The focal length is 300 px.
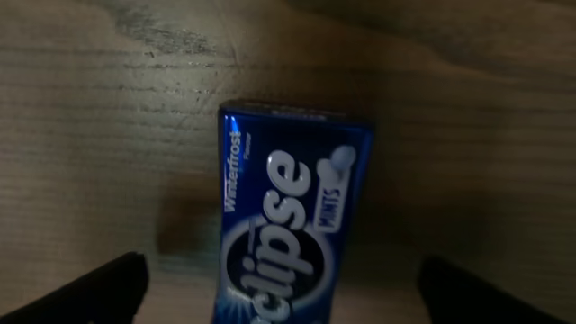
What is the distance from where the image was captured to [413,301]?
0.361 ft

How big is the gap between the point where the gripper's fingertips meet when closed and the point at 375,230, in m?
0.032

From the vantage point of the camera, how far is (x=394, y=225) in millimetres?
101

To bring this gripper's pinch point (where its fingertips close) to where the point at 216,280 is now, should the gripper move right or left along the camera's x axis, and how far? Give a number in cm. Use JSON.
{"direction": "left", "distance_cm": 2.6}

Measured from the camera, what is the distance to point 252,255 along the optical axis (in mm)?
74

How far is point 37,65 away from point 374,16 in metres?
0.100

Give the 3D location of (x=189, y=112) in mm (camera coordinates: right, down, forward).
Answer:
(-30, -16, 90)

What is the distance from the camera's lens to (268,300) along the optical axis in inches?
3.04

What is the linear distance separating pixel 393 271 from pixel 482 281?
3.5 centimetres

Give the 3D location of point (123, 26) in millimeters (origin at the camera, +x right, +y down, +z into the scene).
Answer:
(-46, -39, 83)

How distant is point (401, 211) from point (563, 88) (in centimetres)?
5.9

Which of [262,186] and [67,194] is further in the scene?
[67,194]

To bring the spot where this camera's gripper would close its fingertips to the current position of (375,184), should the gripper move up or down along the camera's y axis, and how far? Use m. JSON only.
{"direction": "up", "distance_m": 0.024}

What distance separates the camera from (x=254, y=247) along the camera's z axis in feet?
0.242

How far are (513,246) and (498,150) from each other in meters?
0.037

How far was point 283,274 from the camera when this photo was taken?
75 millimetres

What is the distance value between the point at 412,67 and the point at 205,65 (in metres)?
0.061

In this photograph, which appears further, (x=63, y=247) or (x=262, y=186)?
(x=63, y=247)

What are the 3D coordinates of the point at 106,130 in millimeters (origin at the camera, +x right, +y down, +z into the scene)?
(-57, -11, 92)

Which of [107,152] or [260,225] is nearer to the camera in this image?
[260,225]

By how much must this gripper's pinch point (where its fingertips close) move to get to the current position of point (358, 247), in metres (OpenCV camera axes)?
(0.025, -0.001, 0.004)

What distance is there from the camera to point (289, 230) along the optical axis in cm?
7.2

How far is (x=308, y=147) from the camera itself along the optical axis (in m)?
0.067

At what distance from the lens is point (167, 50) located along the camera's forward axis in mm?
85

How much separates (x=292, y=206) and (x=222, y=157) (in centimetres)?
2.0
